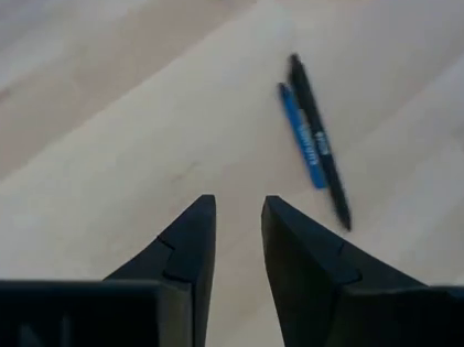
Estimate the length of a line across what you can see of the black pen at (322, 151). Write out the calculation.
Actual span ≈ 14.5 cm
Opposite edges: (290, 56), (350, 230)
Span in pixels = √((350 − 290)² + (230 − 56)²) = 184 px
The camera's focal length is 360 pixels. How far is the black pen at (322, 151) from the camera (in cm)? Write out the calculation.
Distance = focal length × actual span ÷ span in pixels = 360 × 14.5 ÷ 184 = 28.4 cm
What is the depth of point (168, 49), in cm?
27.0
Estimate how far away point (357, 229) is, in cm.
28.3
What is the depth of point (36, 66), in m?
0.256
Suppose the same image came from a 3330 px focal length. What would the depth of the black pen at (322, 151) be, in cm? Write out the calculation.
Distance = focal length × actual span ÷ span in pixels = 3330 × 14.5 ÷ 184 = 262.4 cm
